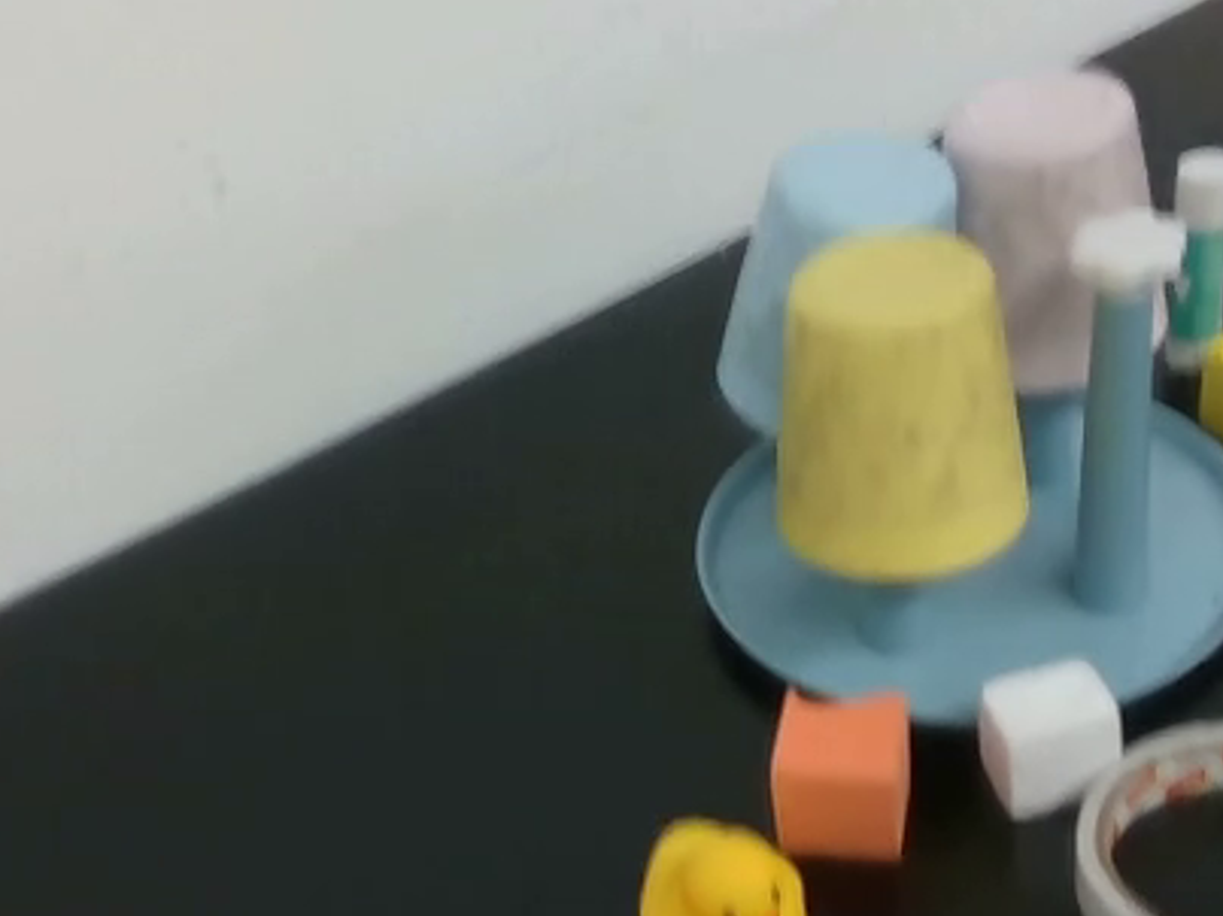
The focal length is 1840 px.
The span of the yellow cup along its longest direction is 10.3 centimetres.
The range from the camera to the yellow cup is 54.4 centimetres.
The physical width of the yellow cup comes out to 6.9 centimetres.
